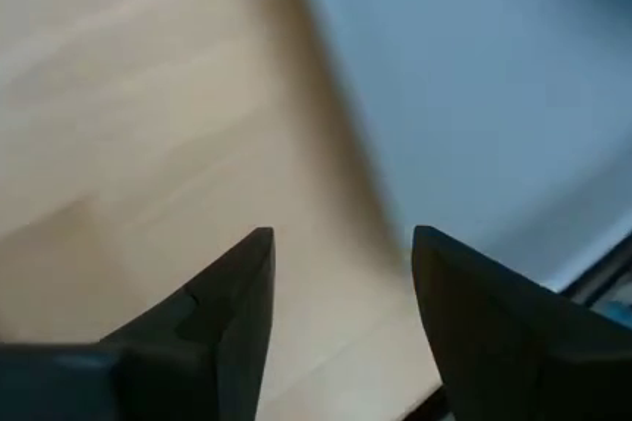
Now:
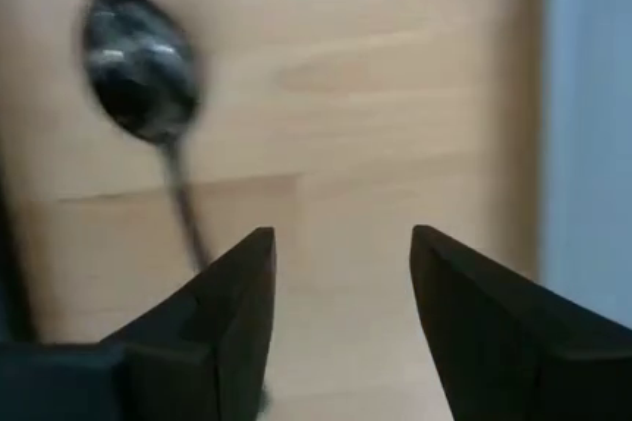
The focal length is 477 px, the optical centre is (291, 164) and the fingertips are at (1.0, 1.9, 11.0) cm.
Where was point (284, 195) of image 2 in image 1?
[78, 231]
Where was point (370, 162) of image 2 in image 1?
[166, 154]
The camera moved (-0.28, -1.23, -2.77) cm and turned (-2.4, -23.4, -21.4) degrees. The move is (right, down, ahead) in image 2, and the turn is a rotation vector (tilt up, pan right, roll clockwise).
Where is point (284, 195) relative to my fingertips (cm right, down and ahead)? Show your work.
Same point in image 1: (78, 231)
Lens distortion: small
Without the rotation = (78, 231) rotated by (2.4, 23.4, 21.4) degrees = (277, 165)
Disparity in y = 165 − 195 = -30 px
Pixels from centre = 165 − 164 = 1 px
Depth = (focal length × move down − pixels from centre × move ahead) / disparity = (477 × (-1.23) − 1 × (-2.77)) / (-30) = (-586.71 − (-2.77)) / (-30) = -583.94 / (-30) = 19.5 cm
Right of the camera = (x − centre x) × depth / focal length = (284 − 291) × 19.5 / 477 = -0.3 cm
Down from the camera = (y − centre y) × depth / focal length = (195 − 164) × 19.5 / 477 = 1.3 cm
Offset = (right, down, depth) − fingertips = (-0.3, 1.3, 19.5) − (1.0, 1.9, 11.0) = (-1.3, -0.6, 8.5) cm
Between the fingers? no
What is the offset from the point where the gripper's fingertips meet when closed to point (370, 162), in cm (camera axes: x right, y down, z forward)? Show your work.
Same point in image 1: (166, 154)
Lens distortion: small
Without the rotation = (166, 154) rotated by (2.4, 23.4, 21.4) degrees = (375, 126)
Disparity in y = 126 − 162 = -36 px
Pixels from centre = 126 − 164 = -38 px
Depth = (focal length × move down − pixels from centre × move ahead) / disparity = (477 × (-1.23) − (-38) × (-2.77)) / (-36) = (-586.71 − 105.26) / (-36) = -691.97 / (-36) = 19.2 cm
Right of the camera = (x − centre x) × depth / focal length = (370 − 291) × 19.2 / 477 = 3.2 cm
Down from the camera = (y − centre y) × depth / focal length = (162 − 164) × 19.2 / 477 = -0.1 cm
Offset = (right, down, depth) − fingertips = (3.2, -0.1, 19.2) − (1.0, 1.9, 11.0) = (2.2, -2.0, 8.2) cm
Between the fingers? no
